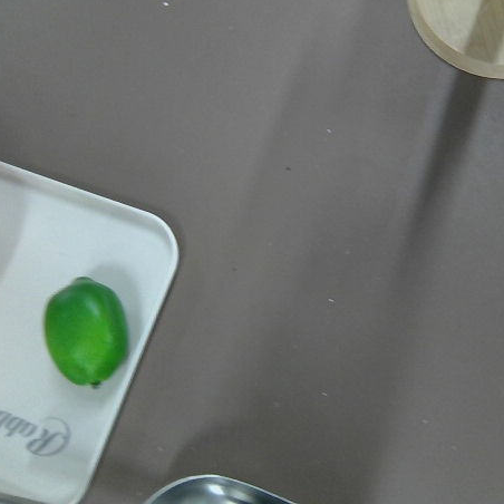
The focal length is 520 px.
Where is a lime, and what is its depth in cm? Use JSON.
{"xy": [85, 319], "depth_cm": 33.3}
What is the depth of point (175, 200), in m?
0.394
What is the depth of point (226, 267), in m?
0.380
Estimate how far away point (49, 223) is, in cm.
39.5
